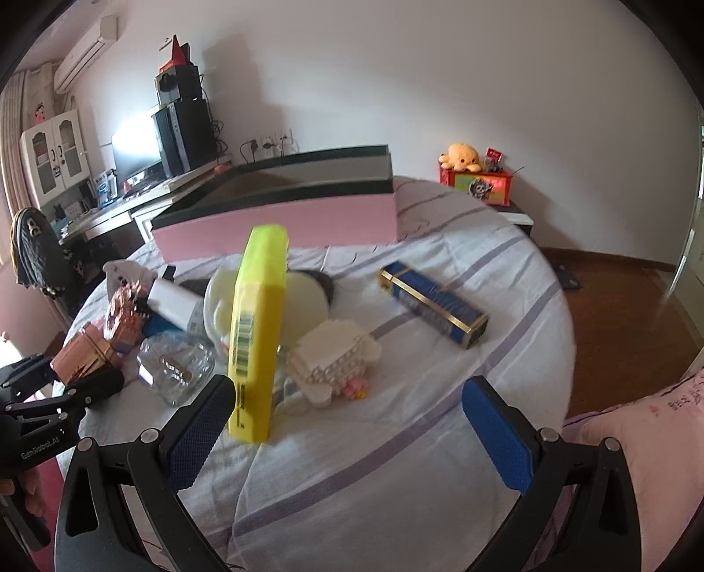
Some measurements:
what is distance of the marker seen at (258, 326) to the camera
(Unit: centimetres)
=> 11 centimetres
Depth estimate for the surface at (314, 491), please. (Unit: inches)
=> 3 inches
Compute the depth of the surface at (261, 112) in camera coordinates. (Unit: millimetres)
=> 1097 millimetres
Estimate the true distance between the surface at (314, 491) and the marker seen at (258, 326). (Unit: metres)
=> 0.07 metres
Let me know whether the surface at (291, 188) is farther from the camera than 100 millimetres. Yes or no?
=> yes
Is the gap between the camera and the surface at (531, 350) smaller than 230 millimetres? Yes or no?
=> yes
